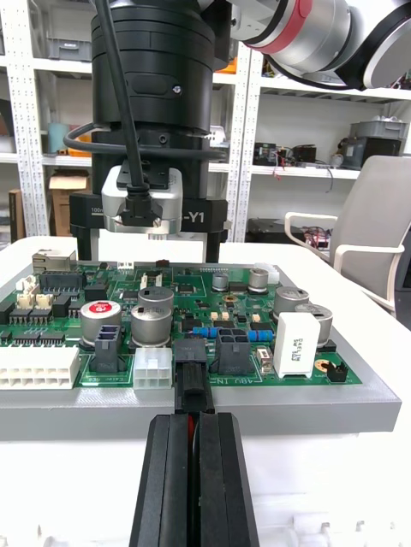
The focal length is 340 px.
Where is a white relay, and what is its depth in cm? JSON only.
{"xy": [295, 342], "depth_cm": 14.5}
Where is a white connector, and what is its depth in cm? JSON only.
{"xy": [154, 369], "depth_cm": 13.5}
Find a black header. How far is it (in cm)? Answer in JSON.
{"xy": [191, 352], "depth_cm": 14.1}
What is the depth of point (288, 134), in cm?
260.6
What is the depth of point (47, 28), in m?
2.114
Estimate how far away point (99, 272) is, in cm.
24.8
